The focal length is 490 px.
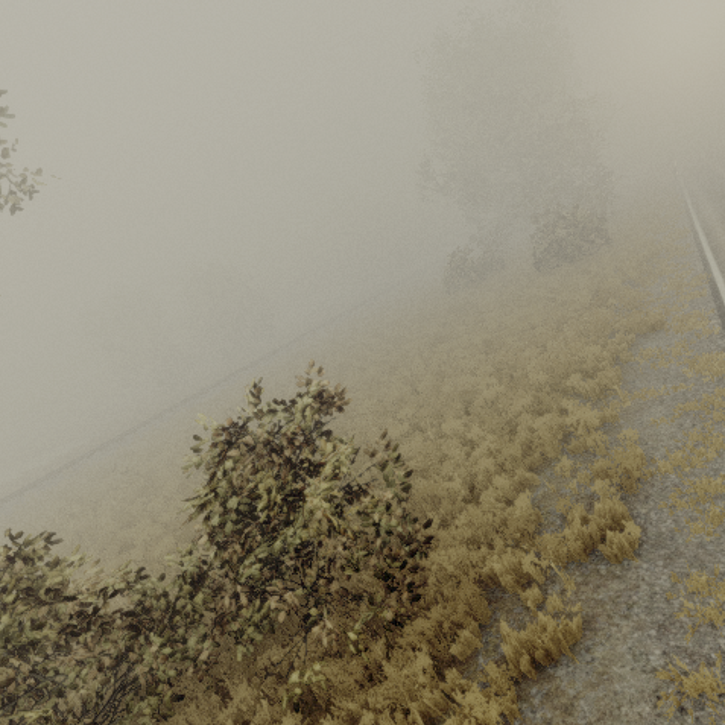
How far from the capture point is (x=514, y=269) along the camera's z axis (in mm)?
33176

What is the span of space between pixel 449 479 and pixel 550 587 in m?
3.95

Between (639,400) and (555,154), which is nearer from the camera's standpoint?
(639,400)

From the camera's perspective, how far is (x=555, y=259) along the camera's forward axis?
2890cm

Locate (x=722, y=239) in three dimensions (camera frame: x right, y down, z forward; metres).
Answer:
(13.38, -4.57, 17.06)

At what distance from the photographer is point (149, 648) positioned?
6.40 meters

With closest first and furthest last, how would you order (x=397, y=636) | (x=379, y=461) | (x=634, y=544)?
1. (x=634, y=544)
2. (x=397, y=636)
3. (x=379, y=461)

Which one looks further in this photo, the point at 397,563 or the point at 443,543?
the point at 443,543

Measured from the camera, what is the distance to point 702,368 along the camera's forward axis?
30.1ft

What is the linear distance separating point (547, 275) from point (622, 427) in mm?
17359

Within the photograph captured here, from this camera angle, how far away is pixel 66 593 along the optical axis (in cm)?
652

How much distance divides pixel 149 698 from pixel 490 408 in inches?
355

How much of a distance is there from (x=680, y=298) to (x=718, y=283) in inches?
40.0

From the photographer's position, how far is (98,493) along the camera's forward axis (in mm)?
22967

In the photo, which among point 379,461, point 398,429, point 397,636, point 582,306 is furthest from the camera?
point 582,306

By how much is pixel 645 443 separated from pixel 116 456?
29458 mm

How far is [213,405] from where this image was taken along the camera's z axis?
112 ft

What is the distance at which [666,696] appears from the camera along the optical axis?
4279 millimetres

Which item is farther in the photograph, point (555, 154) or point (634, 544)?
point (555, 154)

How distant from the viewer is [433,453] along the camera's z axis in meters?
10.9
